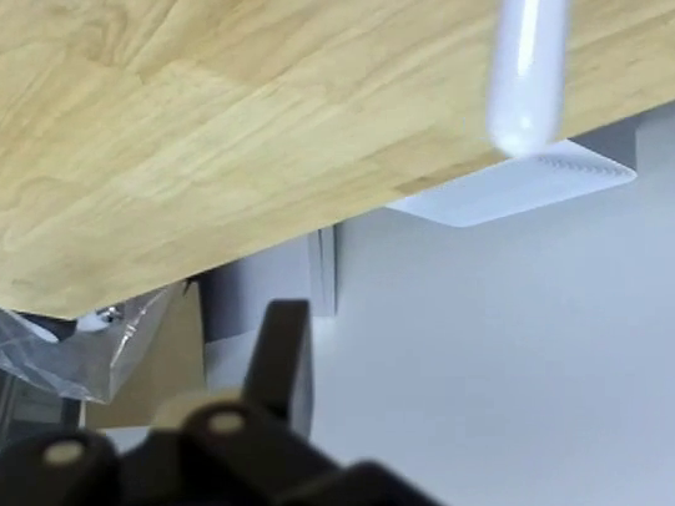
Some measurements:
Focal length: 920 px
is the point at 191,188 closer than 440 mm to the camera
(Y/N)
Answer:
N
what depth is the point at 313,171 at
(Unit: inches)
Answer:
about 25 in
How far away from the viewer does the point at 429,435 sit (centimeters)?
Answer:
about 143 cm
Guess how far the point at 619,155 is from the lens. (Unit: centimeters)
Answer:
about 109 cm
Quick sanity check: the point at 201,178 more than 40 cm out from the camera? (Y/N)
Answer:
Y
